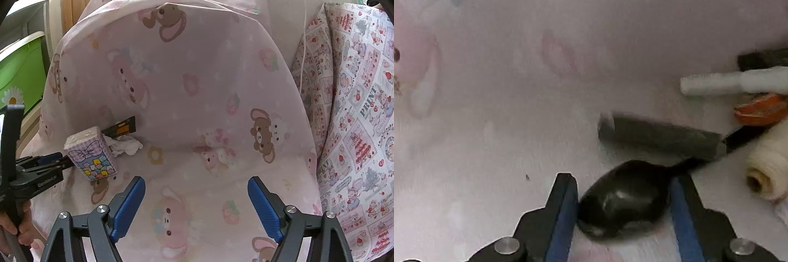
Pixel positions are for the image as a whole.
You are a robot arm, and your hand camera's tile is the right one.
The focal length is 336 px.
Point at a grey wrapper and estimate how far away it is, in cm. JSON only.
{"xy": [659, 139], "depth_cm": 13.2}
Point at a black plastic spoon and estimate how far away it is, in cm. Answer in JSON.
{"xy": [624, 207], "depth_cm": 12.0}
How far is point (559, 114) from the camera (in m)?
0.150
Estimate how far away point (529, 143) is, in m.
0.142
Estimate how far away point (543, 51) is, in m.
0.143
